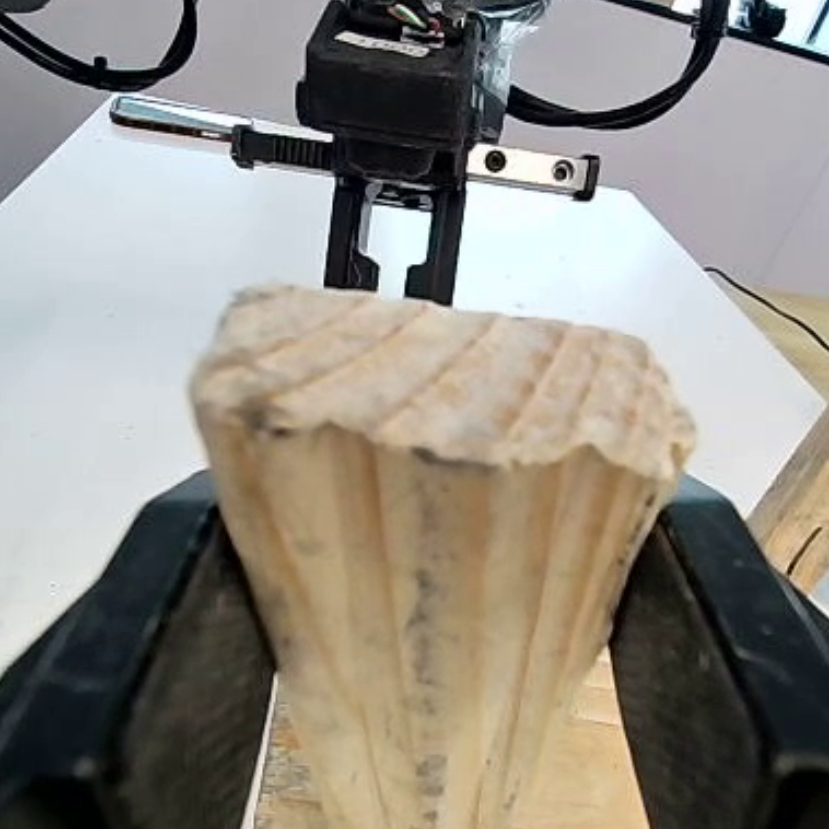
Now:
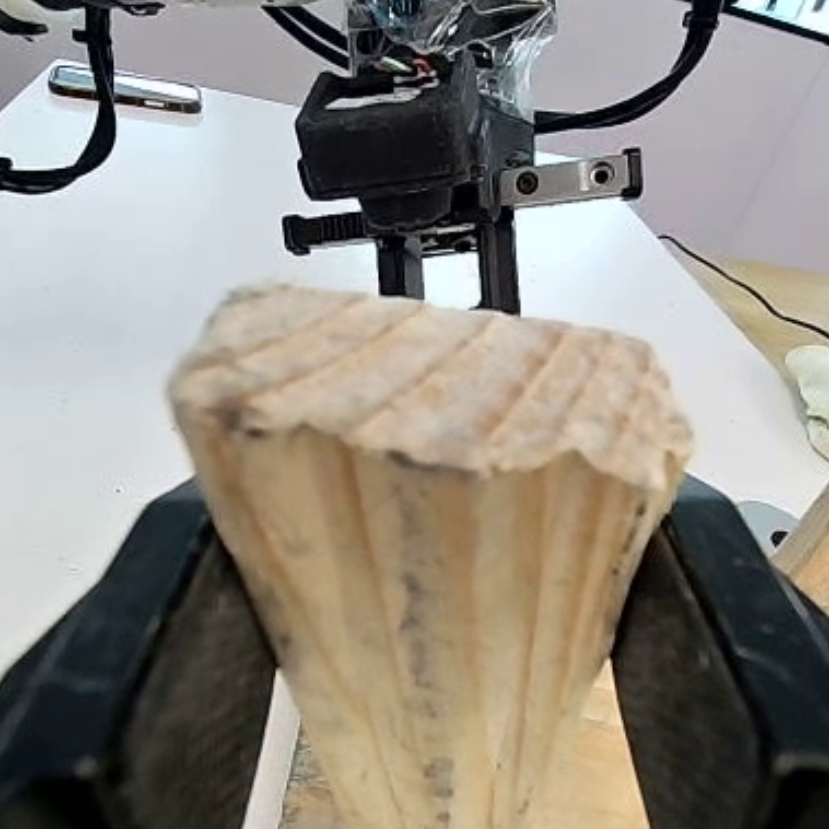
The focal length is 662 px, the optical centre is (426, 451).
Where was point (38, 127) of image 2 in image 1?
[100, 152]
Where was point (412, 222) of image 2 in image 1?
moved
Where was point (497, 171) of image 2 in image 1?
moved
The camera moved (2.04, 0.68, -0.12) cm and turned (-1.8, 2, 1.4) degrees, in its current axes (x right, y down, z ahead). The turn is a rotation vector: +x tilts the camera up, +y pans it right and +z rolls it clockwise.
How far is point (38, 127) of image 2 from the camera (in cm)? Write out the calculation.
Match in image 1: (100, 152)
Lens distortion: small
Without the rotation = (100, 152) rotated by (1.8, -2, -1.4) degrees = (58, 129)
Parallax in x = 58 − 38 = 20 px
Pixels from centre = 58 − 426 = -368 px
Depth = (focal length × move right − pixels from centre × move ahead) ÷ parallax = (662 × 2.04 − (-368) × (-0.12)) ÷ 20 = (1350.48 − 44.16) ÷ 20 = 1306.32 ÷ 20 = 65.3 cm
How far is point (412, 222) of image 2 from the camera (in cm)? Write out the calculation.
Match in image 1: it moved, so can't triangulate
Depth by eye ≈ 20.1 cm
